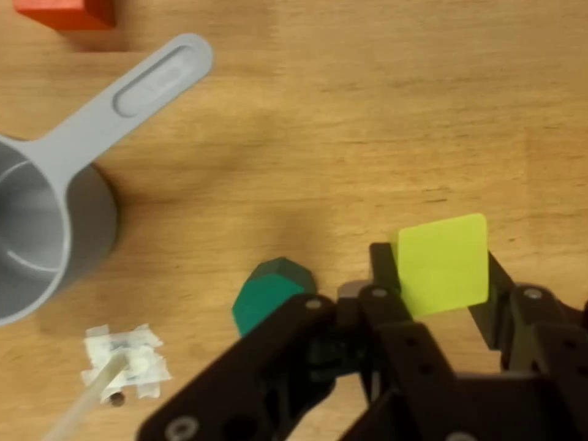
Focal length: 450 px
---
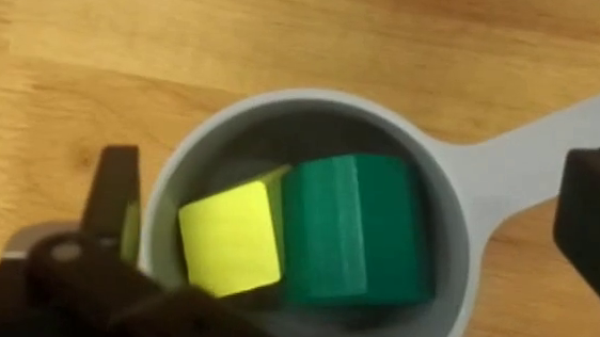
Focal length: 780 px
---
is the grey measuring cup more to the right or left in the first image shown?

left

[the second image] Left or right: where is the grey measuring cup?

right

